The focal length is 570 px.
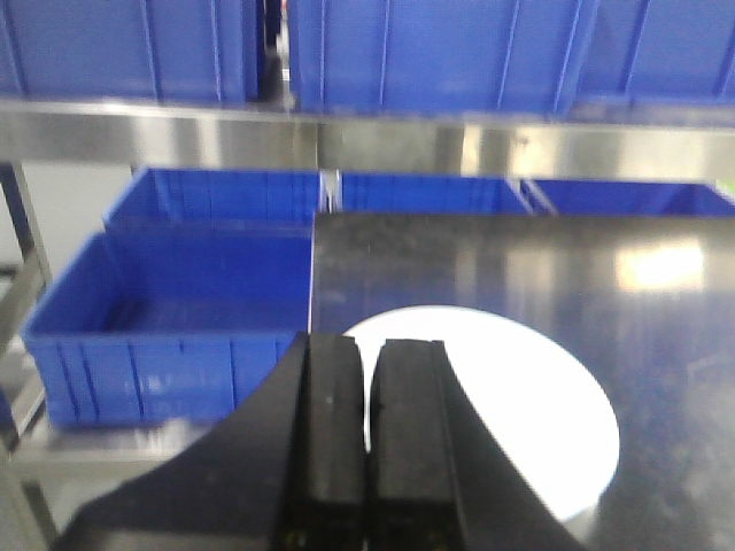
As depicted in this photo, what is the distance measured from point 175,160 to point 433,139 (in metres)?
0.266

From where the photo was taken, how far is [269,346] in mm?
843

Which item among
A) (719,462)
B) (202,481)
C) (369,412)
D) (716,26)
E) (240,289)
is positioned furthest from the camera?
(240,289)

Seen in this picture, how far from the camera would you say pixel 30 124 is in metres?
0.558

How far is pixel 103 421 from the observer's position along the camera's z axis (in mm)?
888

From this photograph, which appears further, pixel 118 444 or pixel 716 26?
pixel 118 444

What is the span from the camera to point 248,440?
0.079 meters

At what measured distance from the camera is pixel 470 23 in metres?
0.610

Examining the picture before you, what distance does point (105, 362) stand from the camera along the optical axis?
32.44 inches

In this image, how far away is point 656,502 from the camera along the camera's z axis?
0.318 metres

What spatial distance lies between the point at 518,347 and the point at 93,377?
663mm

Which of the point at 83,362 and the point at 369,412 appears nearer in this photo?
the point at 369,412

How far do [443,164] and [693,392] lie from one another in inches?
12.18

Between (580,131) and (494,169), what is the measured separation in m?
0.095

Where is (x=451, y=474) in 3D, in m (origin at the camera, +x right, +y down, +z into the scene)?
(0.013, 0.030, 0.076)

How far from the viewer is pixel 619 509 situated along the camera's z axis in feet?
1.029

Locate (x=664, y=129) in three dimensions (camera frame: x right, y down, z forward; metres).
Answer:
(0.327, -0.128, 0.597)

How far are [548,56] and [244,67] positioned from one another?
332mm

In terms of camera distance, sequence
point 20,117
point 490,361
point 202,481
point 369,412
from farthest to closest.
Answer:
point 20,117 → point 490,361 → point 369,412 → point 202,481

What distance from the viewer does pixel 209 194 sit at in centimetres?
146.4

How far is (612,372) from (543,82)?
0.364 meters

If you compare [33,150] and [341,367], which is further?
[33,150]

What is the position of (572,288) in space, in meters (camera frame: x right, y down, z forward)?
(0.195, 0.034, 0.506)
